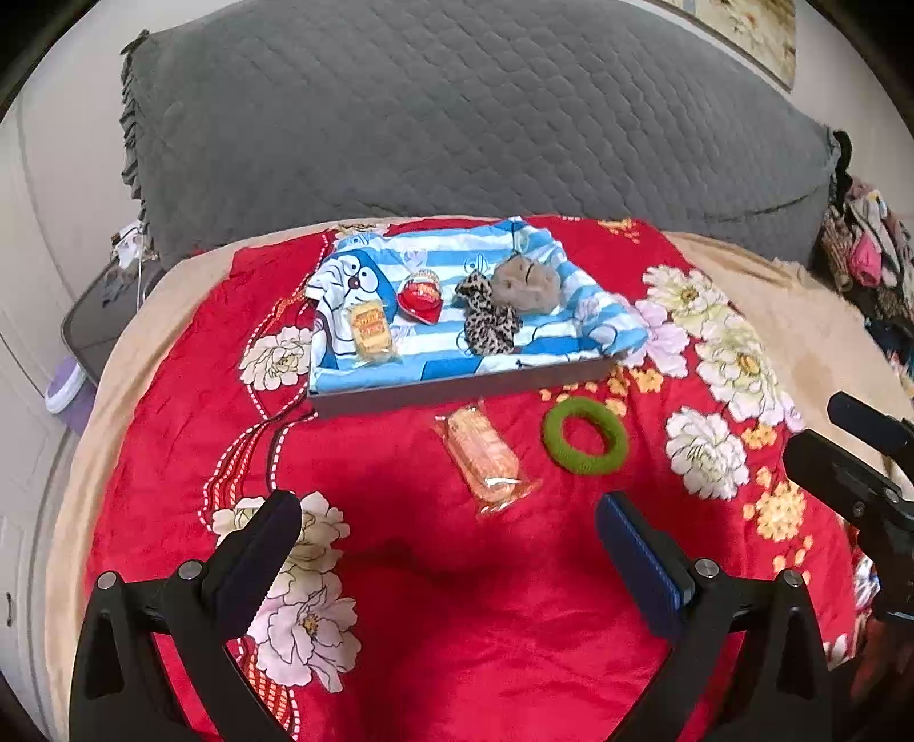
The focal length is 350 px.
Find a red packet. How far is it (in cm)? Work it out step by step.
Location: (421, 297)
Edges: (412, 317), (434, 272)
Span in the image = √((434 - 412)² + (317 - 272)²) = 50 px
Physical span ≈ 5.8 cm
Depth = focal length × physical span / span in the image = 350 × 5.8 / 50 = 40.6 cm
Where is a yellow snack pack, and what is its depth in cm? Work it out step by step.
Location: (373, 331)
Edges: (353, 337), (389, 327)
Span in the image = √((389 - 353)² + (337 - 327)²) = 37 px
Physical span ≈ 4.0 cm
Depth = focal length × physical span / span in the image = 350 × 4.0 / 37 = 37.8 cm
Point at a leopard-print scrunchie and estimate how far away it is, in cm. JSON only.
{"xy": [487, 317], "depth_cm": 37.1}
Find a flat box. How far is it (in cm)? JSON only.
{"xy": [457, 388], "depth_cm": 32.2}
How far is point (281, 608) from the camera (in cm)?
21.0
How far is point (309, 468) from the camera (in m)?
0.287
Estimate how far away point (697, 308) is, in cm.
40.9
